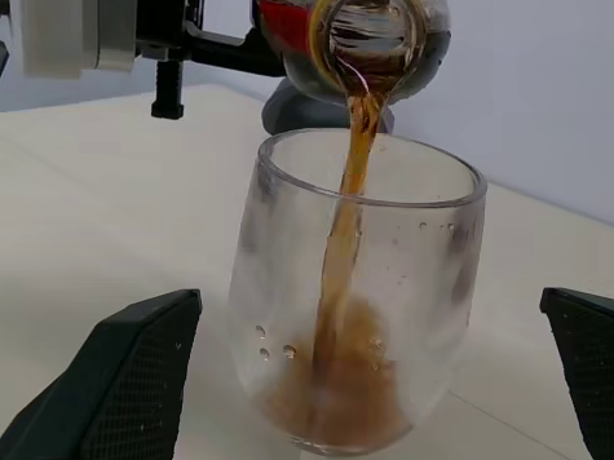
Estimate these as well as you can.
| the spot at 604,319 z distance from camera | 81 millimeters |
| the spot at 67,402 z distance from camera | 61 millimeters |
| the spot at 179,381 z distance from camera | 90 millimeters |
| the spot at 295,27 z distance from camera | 141 millimeters |
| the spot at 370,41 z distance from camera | 134 millimeters |
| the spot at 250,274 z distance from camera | 142 millimeters |
